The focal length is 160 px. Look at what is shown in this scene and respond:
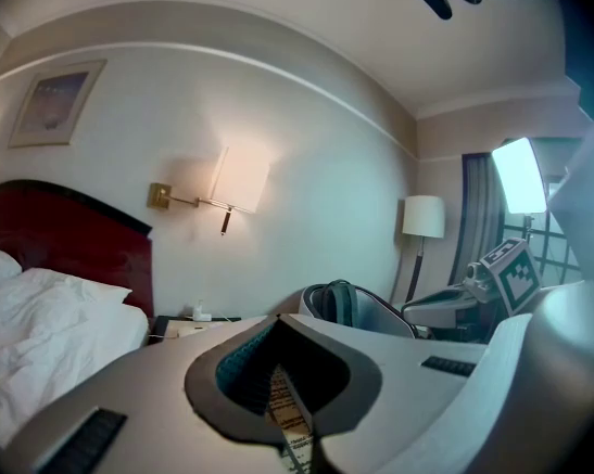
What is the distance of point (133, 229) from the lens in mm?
616

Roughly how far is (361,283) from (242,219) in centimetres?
123.6

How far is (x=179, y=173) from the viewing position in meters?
0.709

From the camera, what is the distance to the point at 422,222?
136.5 cm

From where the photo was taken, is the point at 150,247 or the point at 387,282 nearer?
the point at 150,247

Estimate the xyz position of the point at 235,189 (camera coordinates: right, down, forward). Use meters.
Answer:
(-0.265, -0.207, 0.660)

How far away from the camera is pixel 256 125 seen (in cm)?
86.5

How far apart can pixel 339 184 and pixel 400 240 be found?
111.3cm

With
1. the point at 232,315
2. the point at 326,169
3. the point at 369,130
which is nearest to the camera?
the point at 232,315

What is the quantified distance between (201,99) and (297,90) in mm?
673

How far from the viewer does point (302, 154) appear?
1040 mm

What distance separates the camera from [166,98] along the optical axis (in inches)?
22.87

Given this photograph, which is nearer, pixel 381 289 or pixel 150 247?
pixel 150 247

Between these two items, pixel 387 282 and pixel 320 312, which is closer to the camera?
pixel 320 312

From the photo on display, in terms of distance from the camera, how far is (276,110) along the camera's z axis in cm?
90.6

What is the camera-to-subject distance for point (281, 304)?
1.129 m

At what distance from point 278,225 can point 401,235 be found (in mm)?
1518

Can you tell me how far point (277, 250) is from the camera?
105.0cm

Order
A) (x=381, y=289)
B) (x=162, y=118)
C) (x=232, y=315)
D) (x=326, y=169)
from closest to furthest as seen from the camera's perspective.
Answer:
(x=162, y=118)
(x=232, y=315)
(x=326, y=169)
(x=381, y=289)

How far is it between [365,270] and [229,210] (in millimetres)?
1321

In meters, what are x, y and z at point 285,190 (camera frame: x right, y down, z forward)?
(-0.073, -0.297, 1.016)

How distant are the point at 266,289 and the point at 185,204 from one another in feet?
2.373

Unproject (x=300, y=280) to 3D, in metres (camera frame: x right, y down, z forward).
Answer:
(0.026, 0.313, 1.170)
